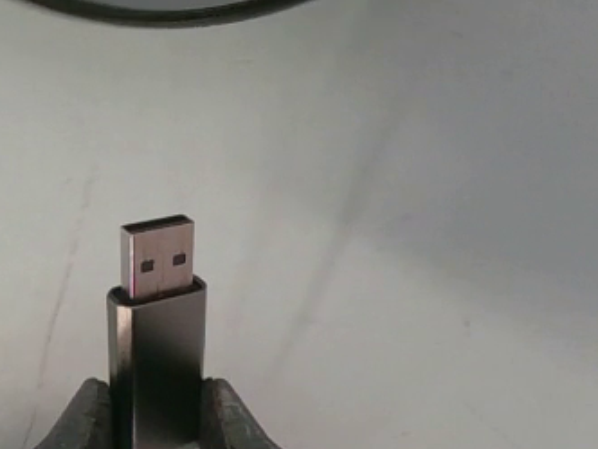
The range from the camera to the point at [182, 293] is 13.2 cm.
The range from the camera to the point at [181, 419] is 13.8 cm.
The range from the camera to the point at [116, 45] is 21.3 cm.
